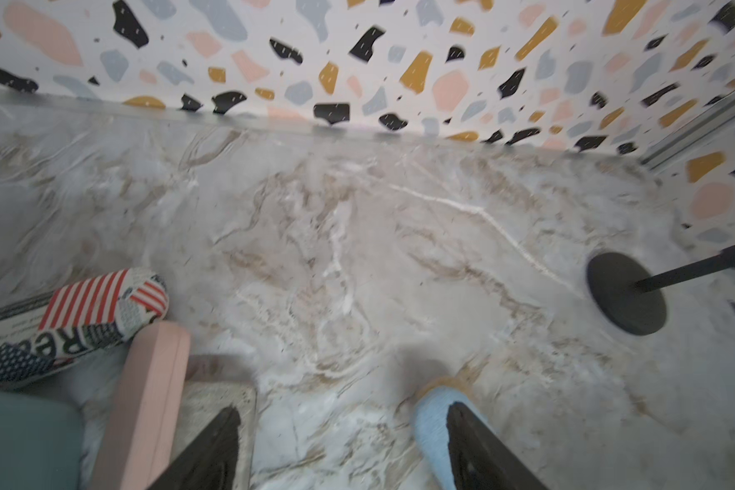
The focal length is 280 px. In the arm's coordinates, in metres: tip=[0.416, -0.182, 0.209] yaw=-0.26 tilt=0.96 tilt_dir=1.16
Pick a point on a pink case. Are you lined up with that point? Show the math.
Pink case: pixel (141, 403)
Where the gripper would land if lowered straight down: (298, 415)
Offset right in the picture ≈ -0.111 m
Offset up in the picture ≈ 0.009 m
Picture right, in the arm's axes = (cos(yaw), sin(yaw)) = (cos(-0.26), sin(-0.26)) = (0.966, -0.257)
Picture up, in the arm's axes = (-sin(yaw), cos(yaw)) = (0.257, 0.966)
Move = offset right * picture right + offset up * picture up = -0.111 * (0.966, -0.257) + 0.009 * (0.257, 0.966) = (-0.105, 0.037) m
Target = tip + move = (0.416, -0.182) + (-0.105, 0.037) = (0.311, -0.145) m
Length of the move = sqrt((-0.105)^2 + 0.037^2) = 0.111 m
Lined up (within 0.02 m)? 0.111 >= 0.02, so no
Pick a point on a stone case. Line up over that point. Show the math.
Stone case: pixel (214, 398)
Where the gripper would land if lowered straight down: (298, 415)
Offset right in the picture ≈ -0.071 m
Offset up in the picture ≈ 0.012 m
Picture right, in the arm's axes = (cos(yaw), sin(yaw)) = (cos(-0.26), sin(-0.26)) = (0.966, -0.257)
Picture up, in the arm's axes = (-sin(yaw), cos(yaw)) = (0.257, 0.966)
Move = offset right * picture right + offset up * picture up = -0.071 * (0.966, -0.257) + 0.012 * (0.257, 0.966) = (-0.066, 0.030) m
Target = tip + move = (0.416, -0.182) + (-0.066, 0.030) = (0.350, -0.152) m
Length of the move = sqrt((-0.066)^2 + 0.030^2) = 0.072 m
Lined up to begin with (within 0.02 m)? 0.072 >= 0.02, so no
